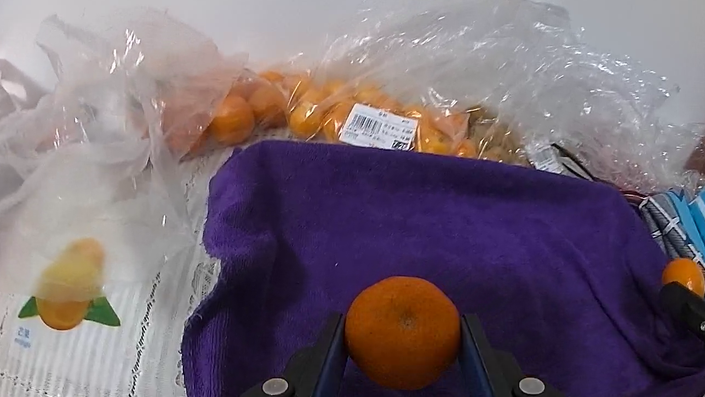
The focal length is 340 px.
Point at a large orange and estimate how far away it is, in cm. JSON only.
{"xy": [402, 325], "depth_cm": 10.3}
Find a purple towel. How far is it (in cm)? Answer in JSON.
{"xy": [558, 268], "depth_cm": 23.5}
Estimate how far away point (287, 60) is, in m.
0.286
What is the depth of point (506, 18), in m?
0.288
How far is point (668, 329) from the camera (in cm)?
20.8
